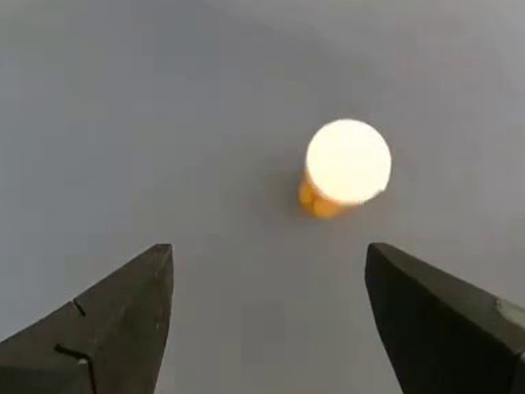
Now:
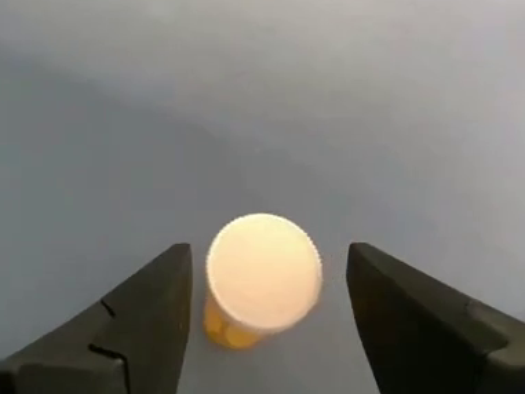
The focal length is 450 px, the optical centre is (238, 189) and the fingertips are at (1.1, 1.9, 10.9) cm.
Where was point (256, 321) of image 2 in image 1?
[339, 197]
